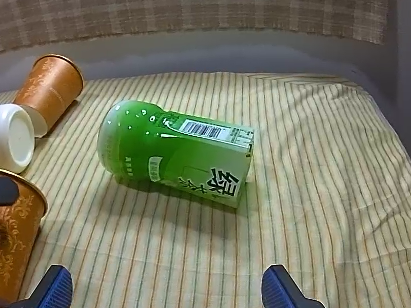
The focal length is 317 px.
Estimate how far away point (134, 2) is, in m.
0.359
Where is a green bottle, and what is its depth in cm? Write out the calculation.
Location: (176, 158)
Opposite edges: (98, 134), (248, 170)
Apparent span = √((248 − 98)² + (170 − 134)²) = 154 px
True span ≈ 11.6 cm
Depth = focal length × true span ÷ apparent span = 317 × 11.6 ÷ 154 = 23.9 cm
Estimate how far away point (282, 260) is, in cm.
20.7
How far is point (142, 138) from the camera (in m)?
0.231
